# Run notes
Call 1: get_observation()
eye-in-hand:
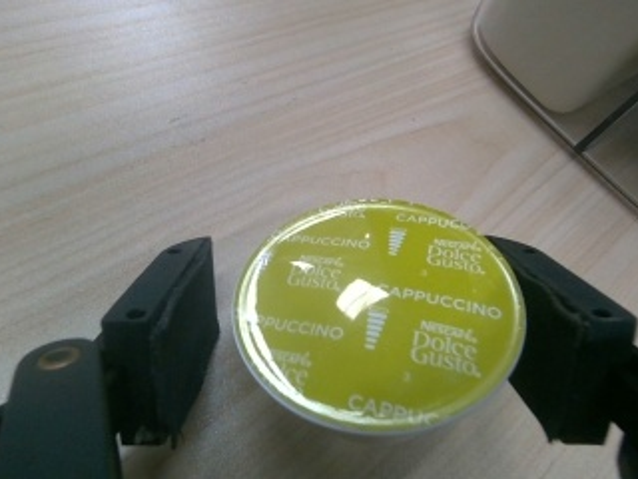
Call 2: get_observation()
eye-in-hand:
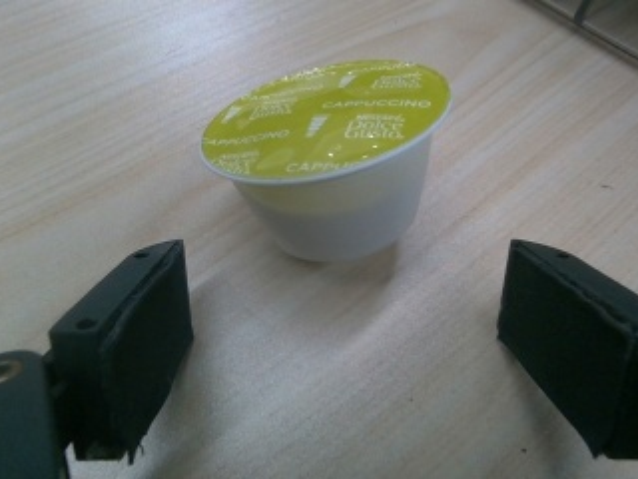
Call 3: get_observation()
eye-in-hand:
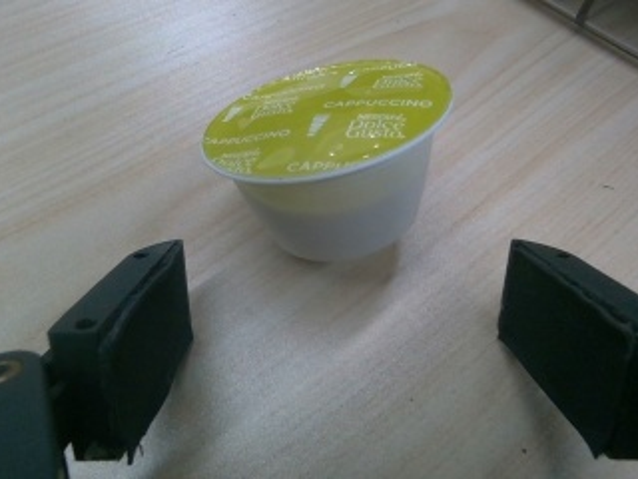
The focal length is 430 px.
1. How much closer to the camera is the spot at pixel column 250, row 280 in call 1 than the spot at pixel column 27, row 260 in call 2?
41 millimetres
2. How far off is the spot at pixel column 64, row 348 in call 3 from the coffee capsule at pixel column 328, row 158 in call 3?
Around 52 millimetres
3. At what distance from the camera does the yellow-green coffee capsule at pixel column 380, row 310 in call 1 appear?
Around 67 millimetres
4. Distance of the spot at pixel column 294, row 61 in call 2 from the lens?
Around 154 millimetres
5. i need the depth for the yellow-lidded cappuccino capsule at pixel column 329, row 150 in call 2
Around 81 millimetres
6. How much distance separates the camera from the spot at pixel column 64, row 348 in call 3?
Around 60 millimetres
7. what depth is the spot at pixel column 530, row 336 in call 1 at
Around 79 millimetres
